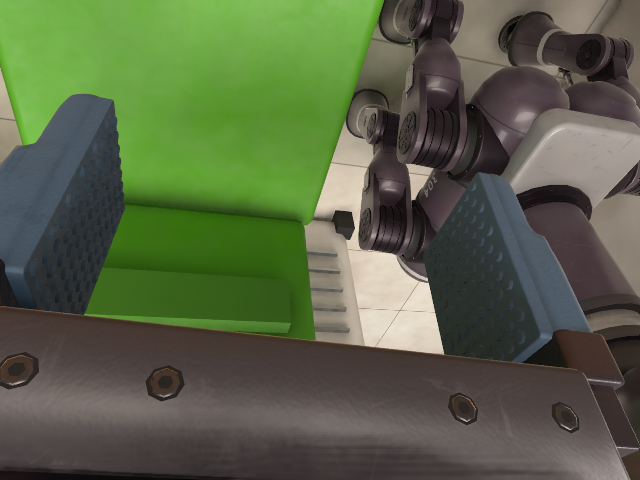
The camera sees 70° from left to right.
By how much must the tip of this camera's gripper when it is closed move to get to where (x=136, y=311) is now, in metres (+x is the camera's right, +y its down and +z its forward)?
(-0.249, 0.114, 0.502)

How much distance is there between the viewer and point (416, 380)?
2.73 inches

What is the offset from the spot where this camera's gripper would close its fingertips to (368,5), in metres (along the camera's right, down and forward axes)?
(0.071, -0.294, 0.466)

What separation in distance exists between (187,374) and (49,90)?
0.72 meters

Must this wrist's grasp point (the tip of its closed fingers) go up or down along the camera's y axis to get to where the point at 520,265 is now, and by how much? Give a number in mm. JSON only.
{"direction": "down", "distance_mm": 20}

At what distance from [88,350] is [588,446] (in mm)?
74

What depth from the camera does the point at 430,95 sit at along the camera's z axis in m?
0.75

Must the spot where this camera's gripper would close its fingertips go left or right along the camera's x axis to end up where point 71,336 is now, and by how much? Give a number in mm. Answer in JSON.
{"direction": "left", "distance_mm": 26}

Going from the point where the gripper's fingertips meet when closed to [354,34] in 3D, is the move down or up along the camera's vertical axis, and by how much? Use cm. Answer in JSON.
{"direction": "up", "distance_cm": 26.9}

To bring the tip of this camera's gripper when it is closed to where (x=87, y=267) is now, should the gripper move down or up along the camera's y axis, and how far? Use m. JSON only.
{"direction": "down", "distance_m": 0.021}

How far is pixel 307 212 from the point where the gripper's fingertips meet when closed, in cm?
74.7

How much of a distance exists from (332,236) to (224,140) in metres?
0.83

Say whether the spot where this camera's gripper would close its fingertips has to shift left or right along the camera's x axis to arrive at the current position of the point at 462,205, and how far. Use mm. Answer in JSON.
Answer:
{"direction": "right", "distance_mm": 48}

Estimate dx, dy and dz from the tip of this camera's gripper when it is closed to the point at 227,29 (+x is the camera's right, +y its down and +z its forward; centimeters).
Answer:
(-11.6, -26.6, 47.2)

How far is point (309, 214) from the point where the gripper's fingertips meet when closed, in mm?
754

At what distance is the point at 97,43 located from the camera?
0.60 m

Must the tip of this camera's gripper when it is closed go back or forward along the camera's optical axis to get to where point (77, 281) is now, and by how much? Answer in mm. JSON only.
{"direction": "back", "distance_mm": 30}

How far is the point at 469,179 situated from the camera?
758 millimetres

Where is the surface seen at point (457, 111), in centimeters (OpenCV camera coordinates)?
(22.3, -20.8, 73.4)

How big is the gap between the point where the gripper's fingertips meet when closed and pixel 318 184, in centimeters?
70.1
